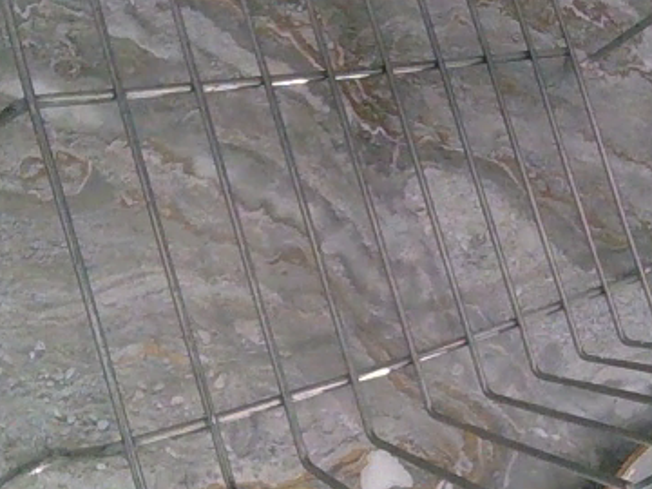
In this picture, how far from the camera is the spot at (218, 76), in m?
approx. 0.289 m

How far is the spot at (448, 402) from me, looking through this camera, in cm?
approx. 28.7 cm

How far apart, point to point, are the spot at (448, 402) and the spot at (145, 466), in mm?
approx. 118 mm

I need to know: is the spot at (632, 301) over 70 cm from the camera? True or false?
false

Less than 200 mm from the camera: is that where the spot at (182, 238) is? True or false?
false

